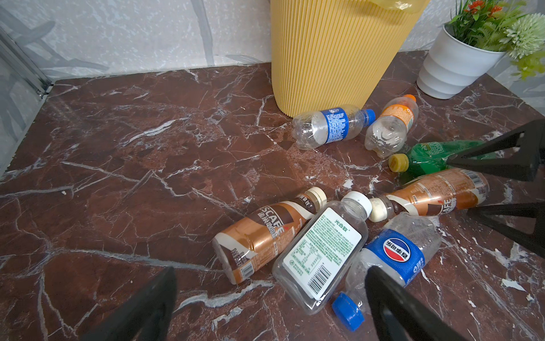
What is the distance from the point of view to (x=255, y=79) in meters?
0.469

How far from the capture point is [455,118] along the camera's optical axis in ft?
1.429

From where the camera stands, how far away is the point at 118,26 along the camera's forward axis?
1.359 feet

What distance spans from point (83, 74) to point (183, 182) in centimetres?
39.0

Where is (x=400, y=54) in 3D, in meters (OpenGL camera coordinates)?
(0.386, 0.321, -0.573)

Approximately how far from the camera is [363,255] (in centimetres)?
23.1

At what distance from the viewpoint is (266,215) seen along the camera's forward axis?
233mm

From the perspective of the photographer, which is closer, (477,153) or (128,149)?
(477,153)

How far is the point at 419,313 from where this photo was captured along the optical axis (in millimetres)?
64

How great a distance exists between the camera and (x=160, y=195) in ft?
0.978

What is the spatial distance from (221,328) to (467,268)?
0.339 m

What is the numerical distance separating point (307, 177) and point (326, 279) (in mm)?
155

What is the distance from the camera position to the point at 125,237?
264 millimetres

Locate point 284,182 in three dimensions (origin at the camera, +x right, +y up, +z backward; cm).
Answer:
(2.2, -1.9, -32.4)

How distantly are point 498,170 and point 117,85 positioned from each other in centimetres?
65.0

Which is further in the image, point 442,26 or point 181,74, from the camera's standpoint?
point 442,26

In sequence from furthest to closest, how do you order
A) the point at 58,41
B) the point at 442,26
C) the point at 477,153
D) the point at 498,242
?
the point at 442,26 > the point at 58,41 > the point at 498,242 > the point at 477,153

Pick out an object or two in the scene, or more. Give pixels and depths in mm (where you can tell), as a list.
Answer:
- Pepsi bottle (395, 259): 217 mm
- brown coffee bottle (265, 236): 217 mm
- white-labelled clear bottle (321, 256)
